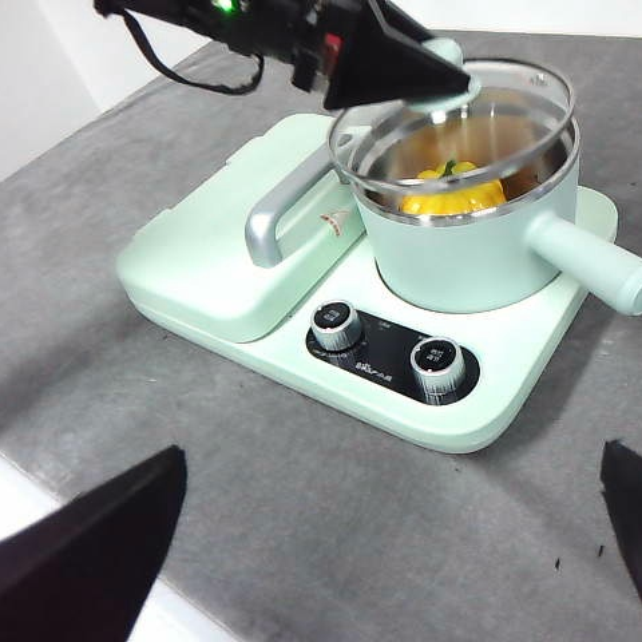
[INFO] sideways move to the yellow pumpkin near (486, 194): 5.7 centimeters right
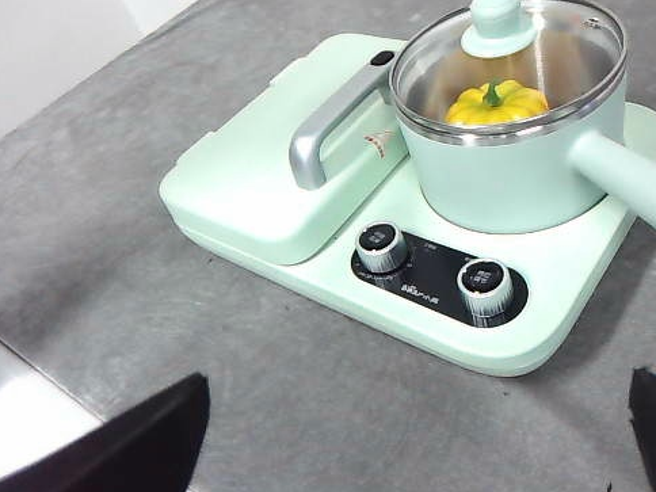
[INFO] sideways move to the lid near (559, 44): 9.8 centimeters right
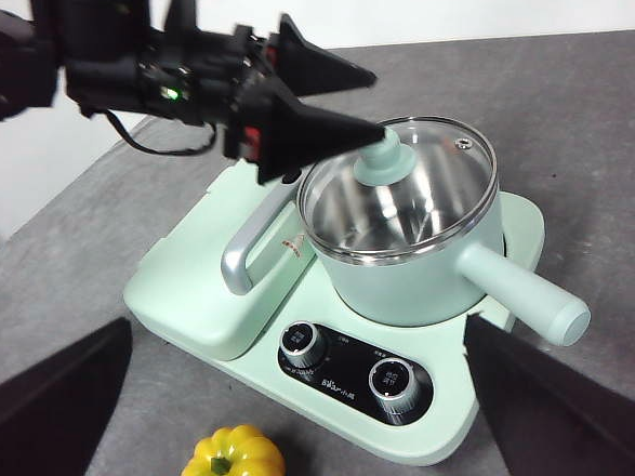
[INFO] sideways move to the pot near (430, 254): 9.0 centimeters right
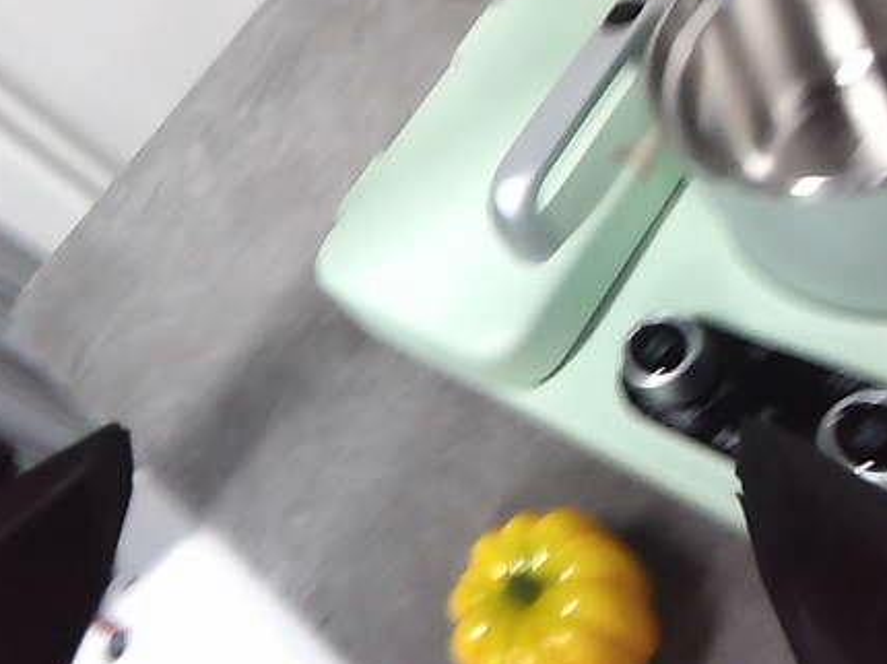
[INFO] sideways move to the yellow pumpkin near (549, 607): 4.5 centimeters right
